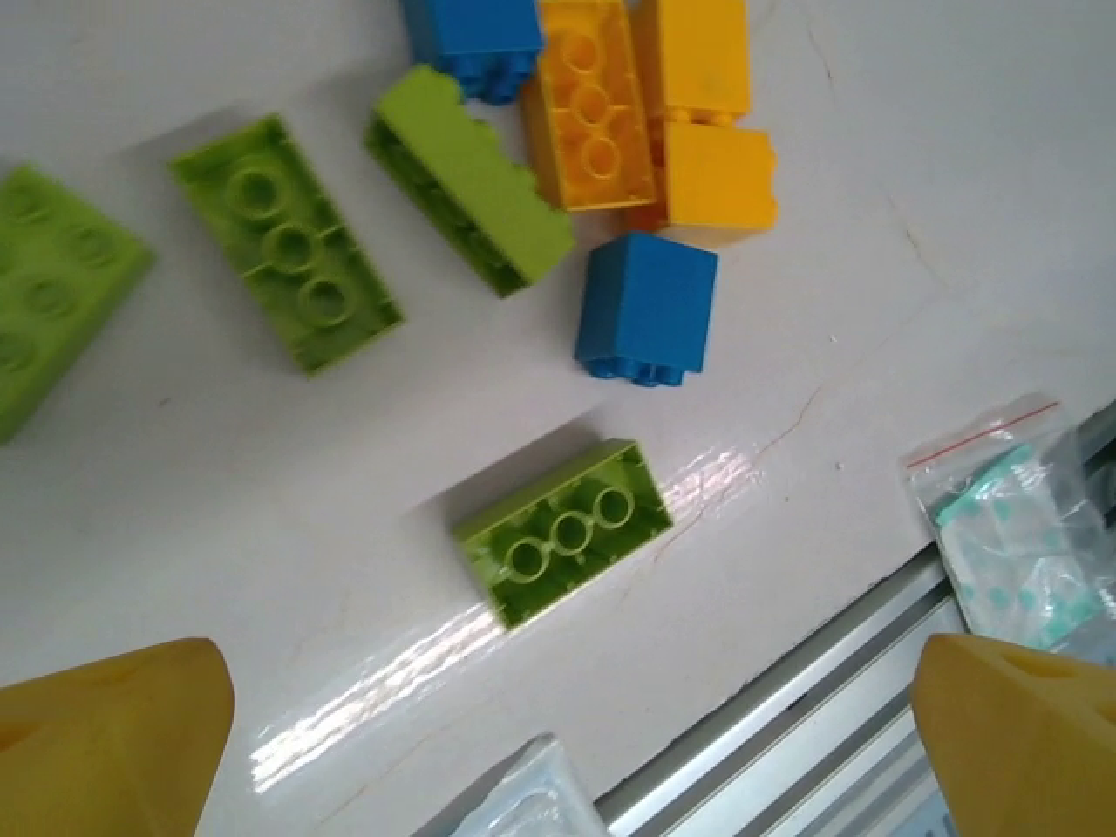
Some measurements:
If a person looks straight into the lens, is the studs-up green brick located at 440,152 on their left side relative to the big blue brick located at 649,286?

No.

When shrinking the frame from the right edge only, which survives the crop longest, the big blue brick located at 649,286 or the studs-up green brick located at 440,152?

The studs-up green brick.

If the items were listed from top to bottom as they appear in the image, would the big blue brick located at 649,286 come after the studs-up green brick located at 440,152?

Yes.

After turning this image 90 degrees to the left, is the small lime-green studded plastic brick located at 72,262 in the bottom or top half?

Bottom.

